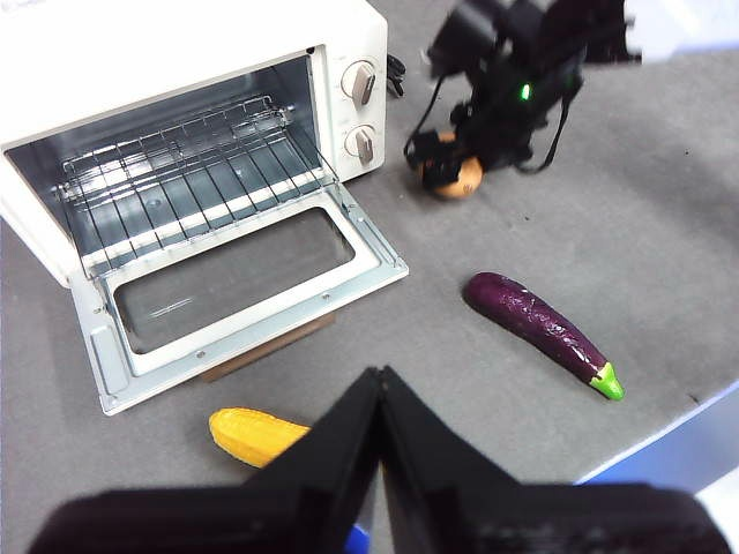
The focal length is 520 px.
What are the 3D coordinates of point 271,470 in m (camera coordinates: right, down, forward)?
(-0.017, 0.030, 0.083)

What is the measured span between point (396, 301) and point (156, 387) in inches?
9.42

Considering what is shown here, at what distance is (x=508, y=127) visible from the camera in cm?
50.1

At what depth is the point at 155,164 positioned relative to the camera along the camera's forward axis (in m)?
0.600

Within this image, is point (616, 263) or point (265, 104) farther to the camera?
point (265, 104)

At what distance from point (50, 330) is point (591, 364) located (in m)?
0.525

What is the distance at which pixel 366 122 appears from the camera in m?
0.547

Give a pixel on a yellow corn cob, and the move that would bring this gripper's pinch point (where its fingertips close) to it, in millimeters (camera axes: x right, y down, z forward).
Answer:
(254, 436), offset (-101, 99, 300)

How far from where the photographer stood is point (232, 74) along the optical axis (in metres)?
0.432

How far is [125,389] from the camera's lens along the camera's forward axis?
0.435 meters

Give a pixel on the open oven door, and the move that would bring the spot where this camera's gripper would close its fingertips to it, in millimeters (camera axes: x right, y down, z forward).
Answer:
(230, 289), offset (-158, -17, 432)

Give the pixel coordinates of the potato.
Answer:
[467,180]

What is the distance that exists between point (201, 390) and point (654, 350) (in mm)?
434

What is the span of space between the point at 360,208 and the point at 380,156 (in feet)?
0.245

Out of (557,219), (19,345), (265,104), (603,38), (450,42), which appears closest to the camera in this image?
(603,38)

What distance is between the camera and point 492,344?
516 millimetres

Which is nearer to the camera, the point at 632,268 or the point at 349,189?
the point at 632,268

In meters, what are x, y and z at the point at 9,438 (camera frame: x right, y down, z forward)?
(-0.329, 0.143, 0.469)

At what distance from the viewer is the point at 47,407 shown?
48.4 cm

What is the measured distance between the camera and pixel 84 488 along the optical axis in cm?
44.5
